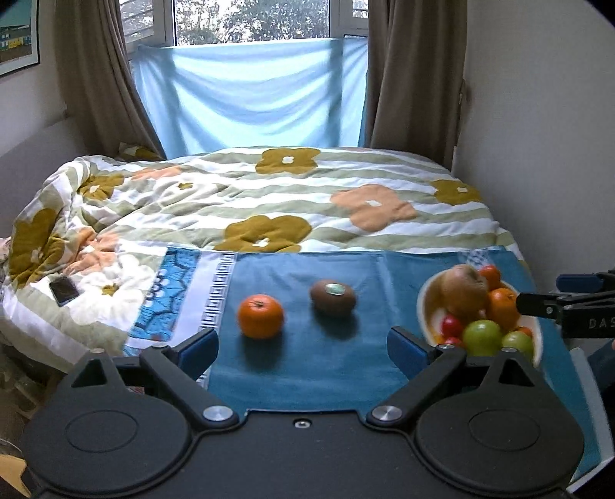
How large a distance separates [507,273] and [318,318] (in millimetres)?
360

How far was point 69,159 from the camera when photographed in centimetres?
107.9

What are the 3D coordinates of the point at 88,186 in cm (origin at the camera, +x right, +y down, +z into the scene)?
(-94.6, -35.3, 97.4)

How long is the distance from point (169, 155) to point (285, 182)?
97.7 cm

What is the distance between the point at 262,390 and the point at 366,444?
27.5cm

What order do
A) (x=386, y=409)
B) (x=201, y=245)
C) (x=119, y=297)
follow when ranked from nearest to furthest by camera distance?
(x=386, y=409), (x=119, y=297), (x=201, y=245)

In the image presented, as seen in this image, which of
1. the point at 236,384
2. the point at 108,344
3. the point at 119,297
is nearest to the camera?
the point at 236,384

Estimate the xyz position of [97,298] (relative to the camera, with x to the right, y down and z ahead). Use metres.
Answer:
(-0.559, 0.089, 0.631)

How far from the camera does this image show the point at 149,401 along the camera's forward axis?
0.060m

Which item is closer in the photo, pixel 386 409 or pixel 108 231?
pixel 386 409

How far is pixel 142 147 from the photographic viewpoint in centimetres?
141.4

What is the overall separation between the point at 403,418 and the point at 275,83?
5.434 ft

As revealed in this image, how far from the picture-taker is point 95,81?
1045mm

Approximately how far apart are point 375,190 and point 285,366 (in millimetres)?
842

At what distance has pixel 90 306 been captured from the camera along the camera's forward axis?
601 mm

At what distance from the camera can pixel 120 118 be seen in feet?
4.161

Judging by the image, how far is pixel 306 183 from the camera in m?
1.050

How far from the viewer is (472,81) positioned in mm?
1027

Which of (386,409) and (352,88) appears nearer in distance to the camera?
(386,409)

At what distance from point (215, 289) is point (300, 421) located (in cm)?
37.4

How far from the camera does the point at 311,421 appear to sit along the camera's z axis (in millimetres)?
61

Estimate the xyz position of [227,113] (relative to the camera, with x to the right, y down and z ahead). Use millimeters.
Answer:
(-428, -867, 1426)

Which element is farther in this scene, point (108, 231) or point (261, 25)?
point (261, 25)
